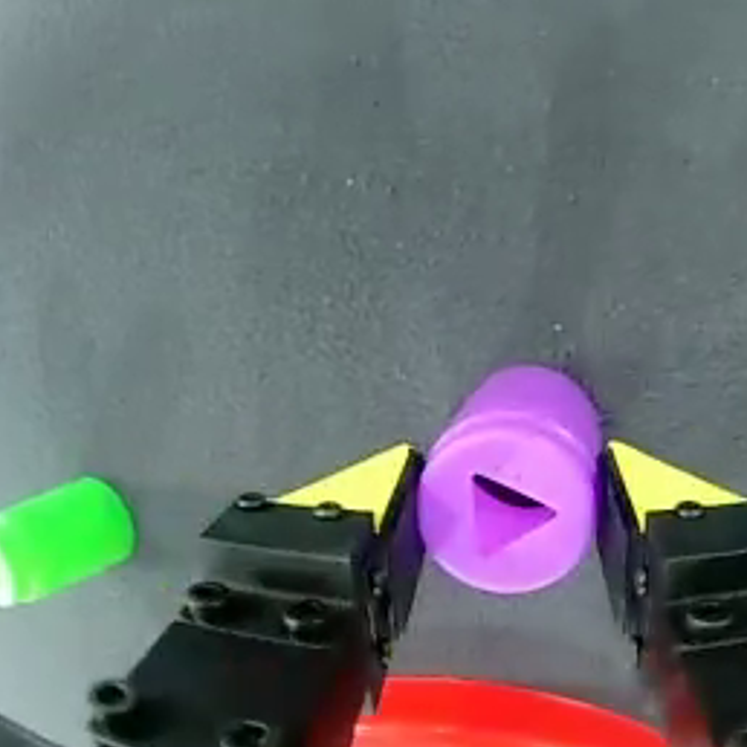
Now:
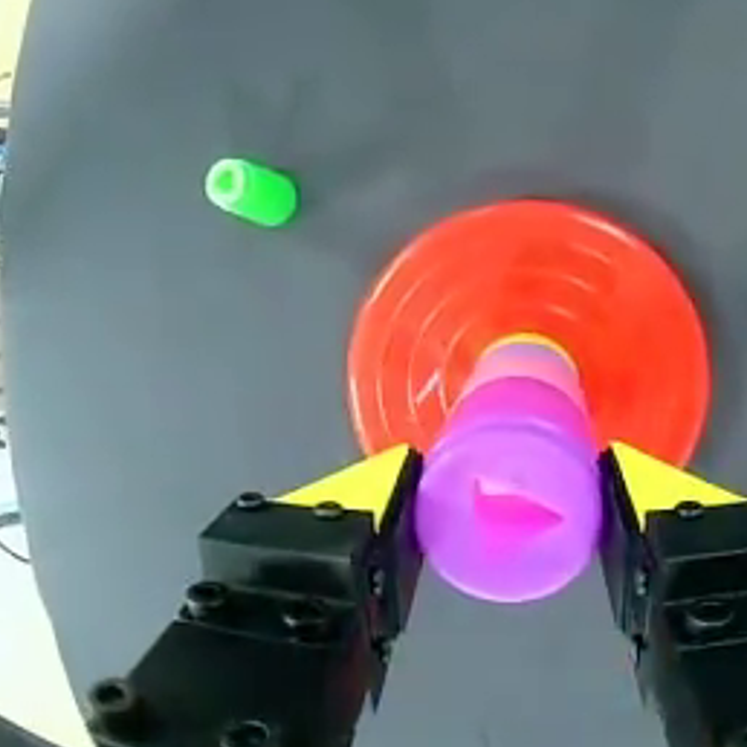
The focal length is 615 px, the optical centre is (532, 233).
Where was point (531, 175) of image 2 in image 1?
[542, 658]
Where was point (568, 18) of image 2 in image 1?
[708, 369]
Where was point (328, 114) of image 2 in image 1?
[183, 415]
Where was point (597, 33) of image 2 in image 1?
out of view
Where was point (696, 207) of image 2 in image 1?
out of view
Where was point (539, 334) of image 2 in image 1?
out of view
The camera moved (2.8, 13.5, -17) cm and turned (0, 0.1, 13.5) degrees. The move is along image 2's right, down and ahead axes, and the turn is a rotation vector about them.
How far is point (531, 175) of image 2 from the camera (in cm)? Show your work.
Same point in image 1: (542, 658)
Lens distortion: too large to triangulate
Depth ≈ 30.0 cm
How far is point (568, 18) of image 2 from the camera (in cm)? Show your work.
Same point in image 1: (708, 369)
Lens distortion: too large to triangulate
Depth ≈ 30.8 cm
